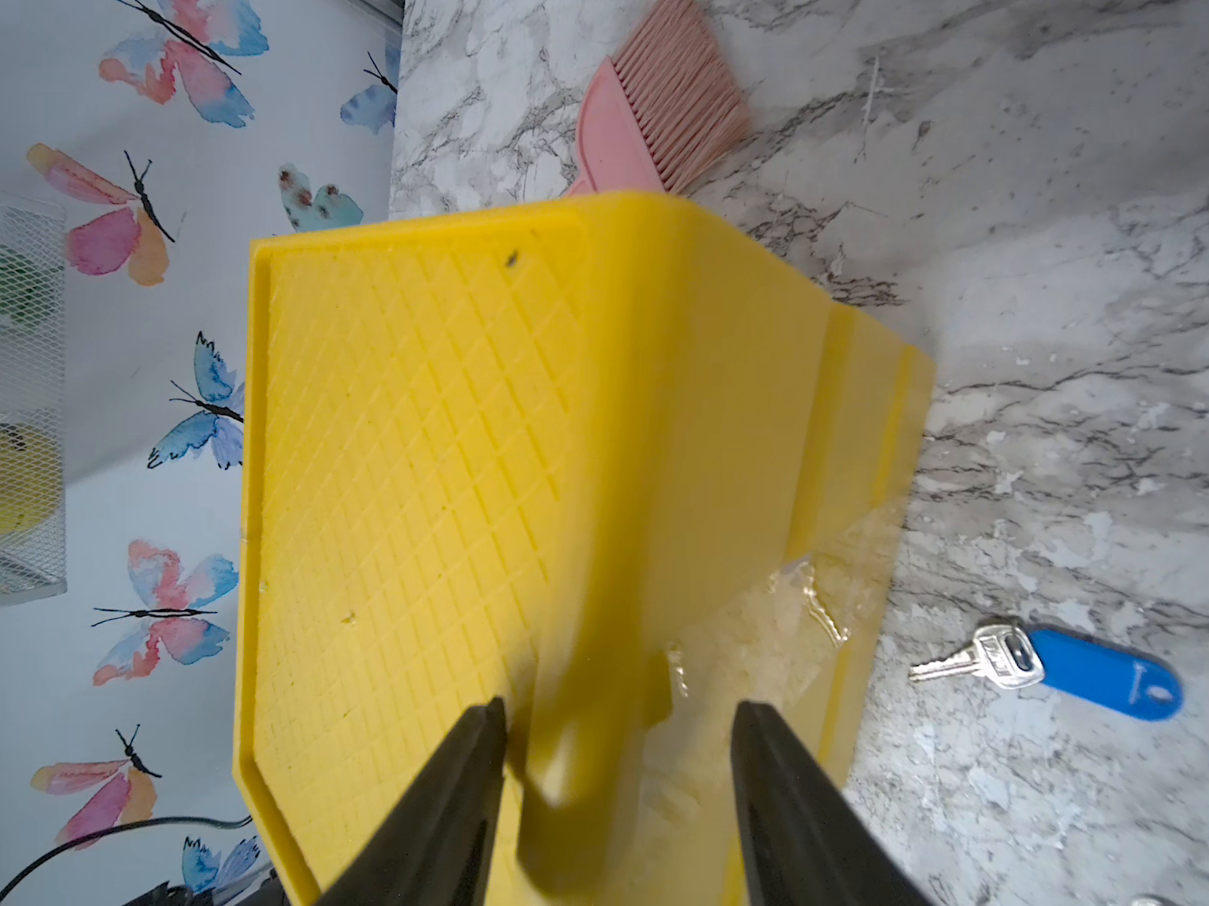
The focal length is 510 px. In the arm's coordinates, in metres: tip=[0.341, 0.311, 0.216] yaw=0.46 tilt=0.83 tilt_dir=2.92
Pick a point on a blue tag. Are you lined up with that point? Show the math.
Blue tag: pixel (1092, 671)
Going straight down, the gripper lands at: (607, 739)
Gap right in the image: about 0.077 m
Gap up in the image: about -0.029 m (measured parallel to the ground, though from here the point appears above the landing spot)
Image right, in the arm's axes = (cos(yaw), sin(yaw)) = (cos(0.46), sin(0.46)) = (0.896, 0.444)
Image up, in the arm's axes = (-sin(yaw), cos(yaw)) = (-0.444, 0.896)
Move = gap right * image right + gap up * image up = 0.077 * (0.896, 0.444) + (-0.029) * (-0.444, 0.896) = (0.082, 0.008) m
Goal = tip + move = (0.341, 0.311) + (0.082, 0.008) = (0.423, 0.319) m
Length of the move = sqrt(0.082^2 + 0.008^2) = 0.082 m
Lined up (within 0.02 m)? 0.082 >= 0.02, so no
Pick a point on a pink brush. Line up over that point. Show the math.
Pink brush: pixel (663, 108)
Going straight down, the gripper lands at: (607, 739)
Gap right in the image: about -0.118 m (measured parallel to the ground, though from here the point appears right of the landing spot)
Gap up in the image: about 0.259 m
Image right, in the arm's axes = (cos(yaw), sin(yaw)) = (cos(0.46), sin(0.46)) = (0.896, 0.444)
Image up, in the arm's axes = (-sin(yaw), cos(yaw)) = (-0.444, 0.896)
Move = gap right * image right + gap up * image up = -0.118 * (0.896, 0.444) + 0.259 * (-0.444, 0.896) = (-0.221, 0.180) m
Goal = tip + move = (0.341, 0.311) + (-0.221, 0.180) = (0.120, 0.491) m
Length of the move = sqrt((-0.221)^2 + 0.180^2) = 0.285 m
Already lined up (within 0.02 m)? 0.285 >= 0.02, so no
